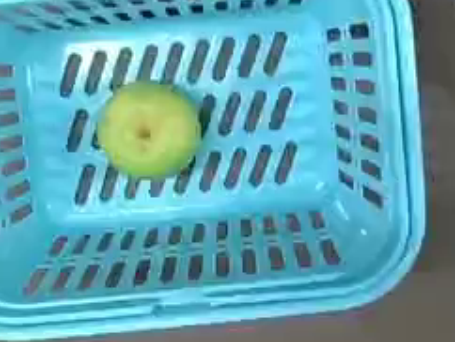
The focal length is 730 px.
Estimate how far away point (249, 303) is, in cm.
46.5
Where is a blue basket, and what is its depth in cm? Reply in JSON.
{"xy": [294, 217], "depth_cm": 60.9}
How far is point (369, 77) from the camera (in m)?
0.490
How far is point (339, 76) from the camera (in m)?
0.570
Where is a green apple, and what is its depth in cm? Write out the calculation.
Location: (147, 132)
Endpoints: (98, 129), (200, 129)
Apparent size = 200 - 98 = 102 px
Real size ≈ 7.9 cm
Distance from the camera = focal length × real size / apparent size = 730 × 7.9 / 102 = 56.5 cm
